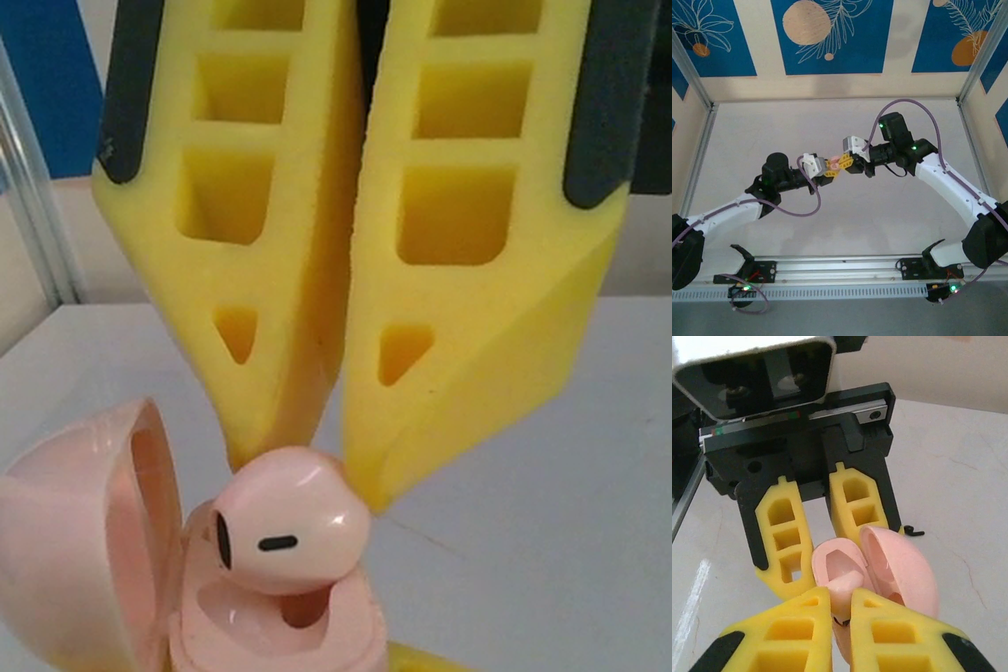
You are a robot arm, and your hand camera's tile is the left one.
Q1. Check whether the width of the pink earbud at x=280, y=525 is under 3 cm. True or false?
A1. true

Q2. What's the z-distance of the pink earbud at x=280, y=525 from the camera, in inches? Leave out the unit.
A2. 2.6

